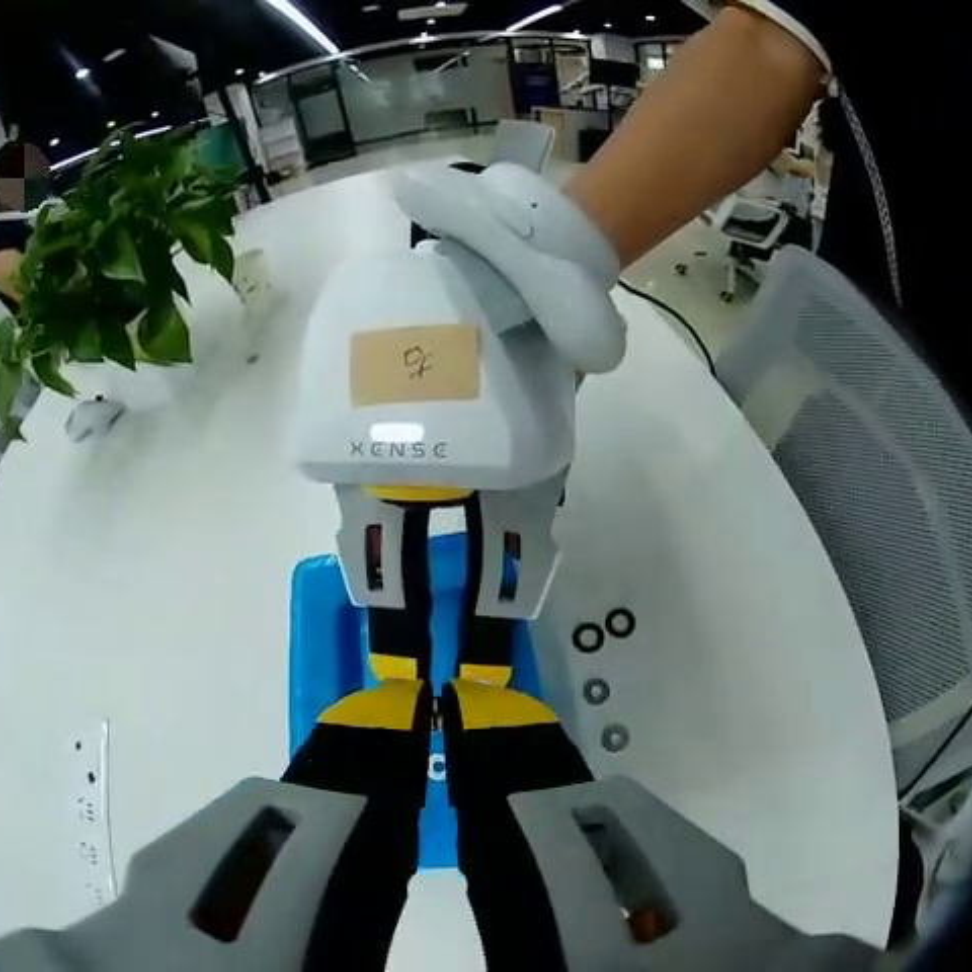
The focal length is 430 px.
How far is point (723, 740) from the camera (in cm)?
17.1
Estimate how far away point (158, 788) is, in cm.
19.7
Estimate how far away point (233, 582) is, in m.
0.29
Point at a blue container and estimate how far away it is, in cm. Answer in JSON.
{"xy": [329, 628], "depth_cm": 24.3}
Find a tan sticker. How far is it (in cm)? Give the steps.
Position in the image: (428, 363)
Endpoints: (351, 368), (479, 361)
Size in pixels = √((479 − 351)² + (368 − 361)²) = 128 px
True size ≈ 2.5 cm
Distance = focal length × true size / size in pixels = 430 × 2.5 / 128 = 8.4 cm
